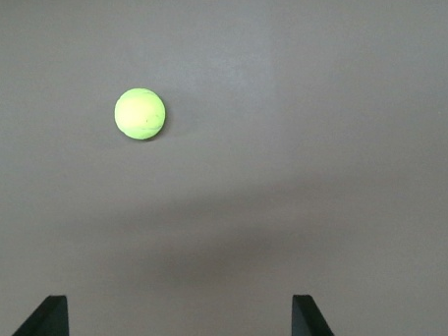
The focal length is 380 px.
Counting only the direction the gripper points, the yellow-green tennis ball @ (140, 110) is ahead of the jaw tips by 15 in.
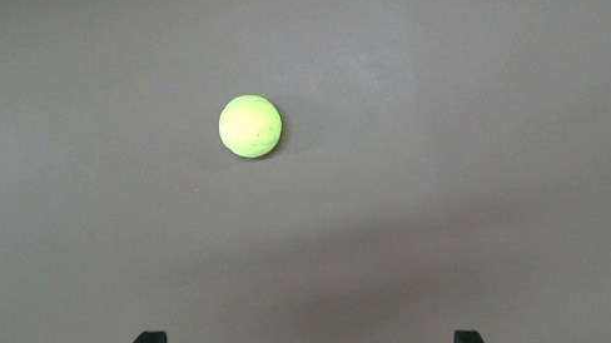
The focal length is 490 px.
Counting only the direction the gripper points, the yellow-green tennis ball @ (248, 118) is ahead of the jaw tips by 15 in.
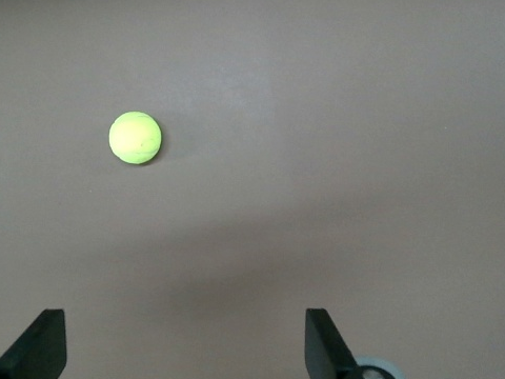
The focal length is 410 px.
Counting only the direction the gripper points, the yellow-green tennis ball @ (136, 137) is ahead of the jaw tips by 16 in.
